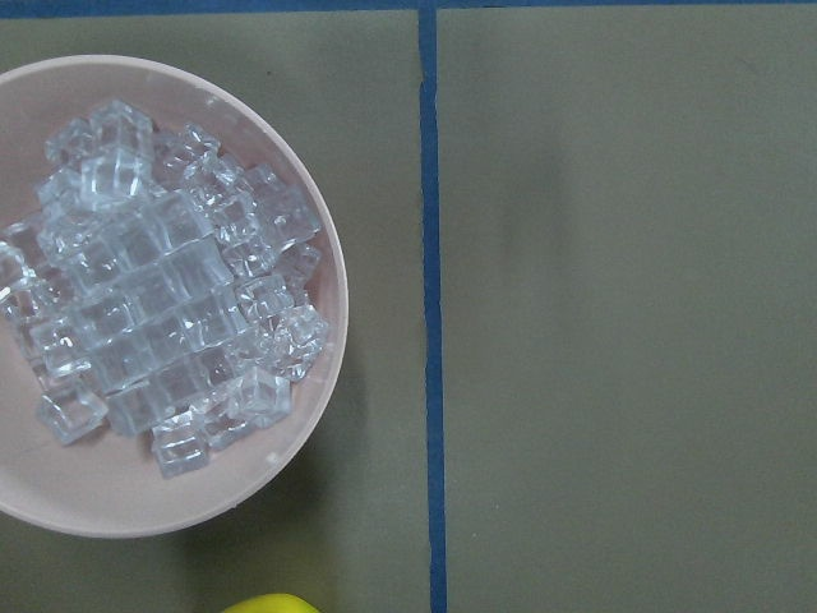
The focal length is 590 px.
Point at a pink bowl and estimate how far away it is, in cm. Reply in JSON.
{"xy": [100, 485], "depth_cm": 28.8}
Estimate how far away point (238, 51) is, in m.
0.330
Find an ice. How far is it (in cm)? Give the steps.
Location: (72, 409)
Edge pixels: (51, 389), (91, 431)
Apparent span = √((91 − 51)² + (431 − 389)²) = 58 px
True span ≈ 2.9 cm
Depth = focal length × true span / apparent span = 590 × 2.9 / 58 = 29.5 cm
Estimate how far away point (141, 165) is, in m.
0.277
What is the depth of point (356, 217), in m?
0.339
